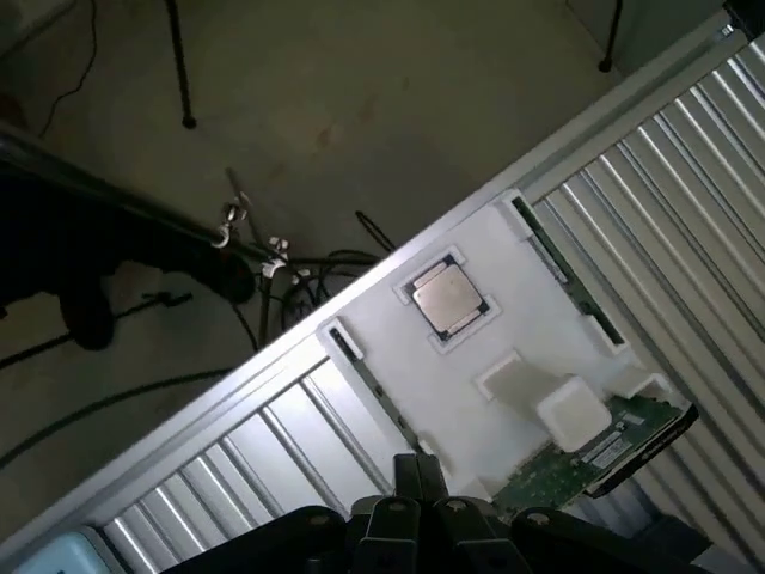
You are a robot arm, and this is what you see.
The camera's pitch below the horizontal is 86°.
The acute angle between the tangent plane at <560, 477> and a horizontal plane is 85°.
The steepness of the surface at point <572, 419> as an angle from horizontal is 3°.
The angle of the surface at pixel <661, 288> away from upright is 90°.
